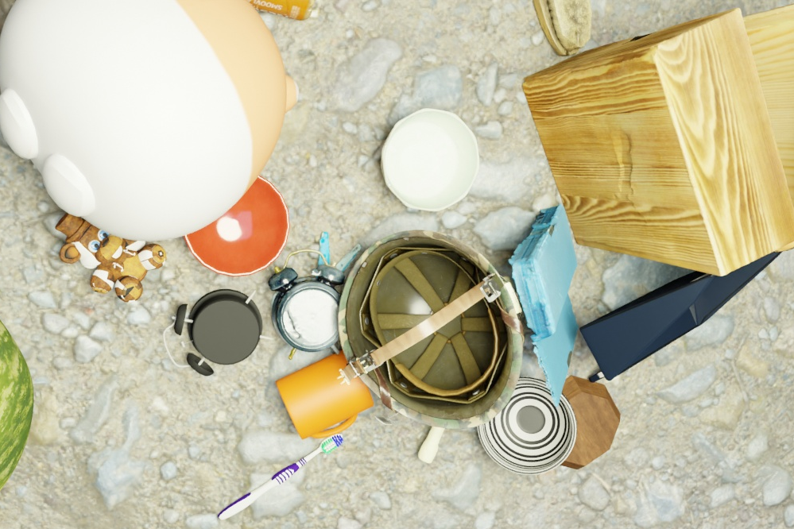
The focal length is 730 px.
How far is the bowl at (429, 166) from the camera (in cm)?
86.0
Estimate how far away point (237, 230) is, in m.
0.829
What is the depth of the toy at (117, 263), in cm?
81.2
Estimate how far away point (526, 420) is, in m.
0.901
